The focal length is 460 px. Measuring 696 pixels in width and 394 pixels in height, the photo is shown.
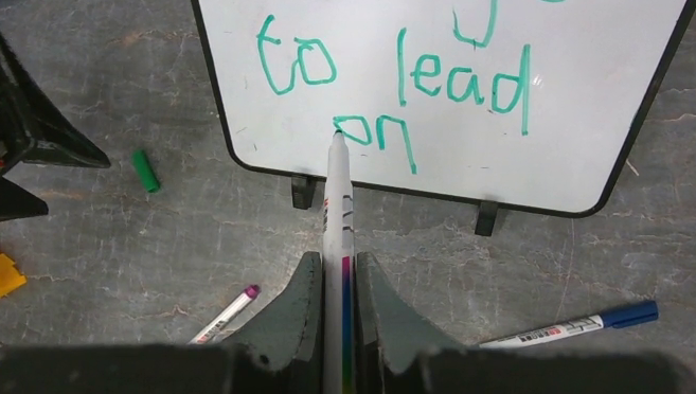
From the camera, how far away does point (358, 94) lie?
0.33 meters

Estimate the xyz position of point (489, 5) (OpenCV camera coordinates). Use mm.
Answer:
(82, -110, 264)

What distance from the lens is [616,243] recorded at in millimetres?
353

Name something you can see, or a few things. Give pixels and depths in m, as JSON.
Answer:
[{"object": "blue-capped marker", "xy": [580, 326], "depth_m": 0.342}, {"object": "white marker pen", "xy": [337, 209], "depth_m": 0.153}, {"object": "small glossy white whiteboard", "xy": [588, 113], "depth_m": 0.289}, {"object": "green cap", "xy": [146, 169], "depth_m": 0.436}]

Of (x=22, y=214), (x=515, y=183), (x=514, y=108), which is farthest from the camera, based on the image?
(x=22, y=214)

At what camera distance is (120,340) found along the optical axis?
424mm

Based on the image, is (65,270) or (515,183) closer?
(515,183)

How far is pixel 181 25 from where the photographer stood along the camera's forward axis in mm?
460

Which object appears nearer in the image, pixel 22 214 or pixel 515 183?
pixel 515 183

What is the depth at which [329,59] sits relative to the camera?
314mm

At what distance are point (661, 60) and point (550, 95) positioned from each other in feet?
0.20

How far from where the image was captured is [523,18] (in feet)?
0.86

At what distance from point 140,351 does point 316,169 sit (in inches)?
13.72

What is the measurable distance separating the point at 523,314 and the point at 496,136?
0.15 m

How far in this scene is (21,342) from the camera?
444 millimetres

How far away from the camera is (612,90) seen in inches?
10.86

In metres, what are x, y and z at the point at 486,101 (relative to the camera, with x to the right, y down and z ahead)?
(0.091, -0.063, 0.302)

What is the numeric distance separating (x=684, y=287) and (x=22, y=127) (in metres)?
0.49
